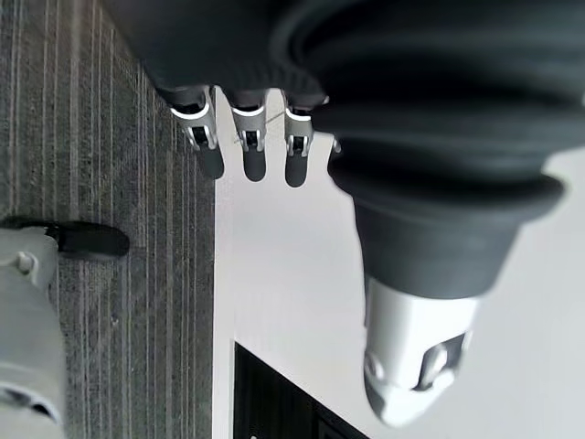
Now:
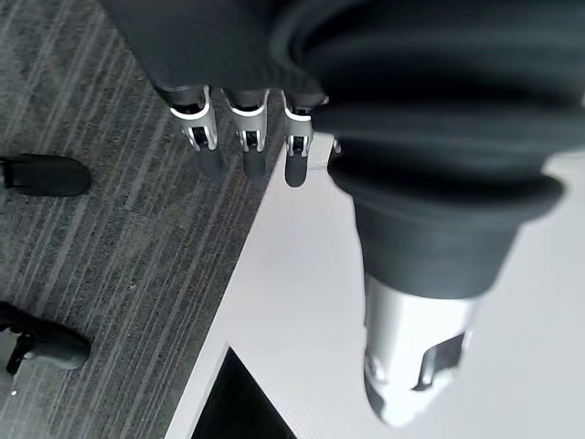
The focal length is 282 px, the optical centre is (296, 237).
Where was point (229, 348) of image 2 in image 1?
[236, 343]
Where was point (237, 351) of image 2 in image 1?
[243, 344]
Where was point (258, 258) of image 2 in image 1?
[230, 247]
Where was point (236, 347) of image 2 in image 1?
[240, 340]
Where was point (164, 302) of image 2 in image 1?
[154, 325]
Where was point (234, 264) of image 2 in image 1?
[212, 262]
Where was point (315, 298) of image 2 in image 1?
[292, 261]
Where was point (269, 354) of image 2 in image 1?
[271, 334]
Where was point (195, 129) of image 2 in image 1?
on the gripper
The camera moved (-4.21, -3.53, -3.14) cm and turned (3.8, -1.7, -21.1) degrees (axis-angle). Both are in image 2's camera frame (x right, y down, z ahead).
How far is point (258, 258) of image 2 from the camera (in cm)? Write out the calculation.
Same point in image 1: (230, 247)
Lens distortion: small
Without the rotation = (230, 247) rotated by (-3.8, 1.7, 21.1) degrees = (236, 242)
Disparity in x = 236 - 258 = -22 px
Pixels from centre = 236 - 296 = -60 px
Depth = (focal length * move right - pixels from centre * move ahead) / disparity = (282 * (-4.21) - (-60) * (-3.14)) / (-22) = (-1187.22 - 188.4) / (-22) = -1375.62 / (-22) = 62.5 cm
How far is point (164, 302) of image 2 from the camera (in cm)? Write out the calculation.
Same point in image 1: (154, 325)
Lens distortion: small
Without the rotation = (154, 325) rotated by (-3.8, 1.7, 21.1) degrees = (137, 288)
Disparity in x = 137 - 164 = -27 px
Pixels from centre = 137 - 296 = -159 px
Depth = (focal length * move right - pixels from centre * move ahead) / disparity = (282 * (-4.21) - (-159) * (-3.14)) / (-27) = (-1187.22 - 499.26) / (-27) = -1686.48 / (-27) = 62.5 cm
